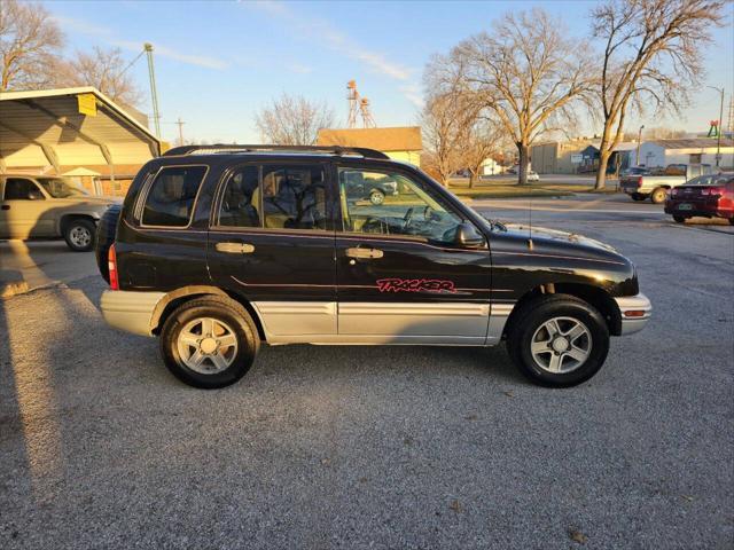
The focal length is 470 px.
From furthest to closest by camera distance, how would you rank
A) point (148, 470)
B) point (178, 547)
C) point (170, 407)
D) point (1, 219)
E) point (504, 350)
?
point (1, 219), point (504, 350), point (170, 407), point (148, 470), point (178, 547)

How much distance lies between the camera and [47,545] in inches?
87.1

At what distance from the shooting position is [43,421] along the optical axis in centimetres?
334

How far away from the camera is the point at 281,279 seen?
3.71m

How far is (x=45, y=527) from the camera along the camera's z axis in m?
2.33

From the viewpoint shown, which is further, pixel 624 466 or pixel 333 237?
pixel 333 237

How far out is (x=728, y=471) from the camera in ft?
8.94

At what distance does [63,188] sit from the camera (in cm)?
1133

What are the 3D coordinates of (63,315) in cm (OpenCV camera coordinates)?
(-380, 51, 590)

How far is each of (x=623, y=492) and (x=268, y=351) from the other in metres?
3.16

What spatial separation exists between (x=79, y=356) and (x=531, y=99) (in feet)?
141

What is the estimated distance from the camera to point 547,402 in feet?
11.8

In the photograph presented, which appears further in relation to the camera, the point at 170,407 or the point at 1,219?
the point at 1,219

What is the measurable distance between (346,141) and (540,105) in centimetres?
1816

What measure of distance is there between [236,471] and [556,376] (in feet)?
8.32

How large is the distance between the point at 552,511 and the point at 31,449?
314 cm

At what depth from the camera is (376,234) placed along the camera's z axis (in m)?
3.71

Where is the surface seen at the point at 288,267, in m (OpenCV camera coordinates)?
(-0.61, -0.06, 3.68)

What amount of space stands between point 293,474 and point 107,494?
100 centimetres

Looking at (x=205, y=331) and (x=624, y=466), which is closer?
(x=624, y=466)

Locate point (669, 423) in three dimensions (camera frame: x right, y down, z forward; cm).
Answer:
(208, 102, 325)

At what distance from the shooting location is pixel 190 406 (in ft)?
11.7

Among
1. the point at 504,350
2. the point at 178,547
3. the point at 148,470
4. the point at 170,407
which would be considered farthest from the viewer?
the point at 504,350
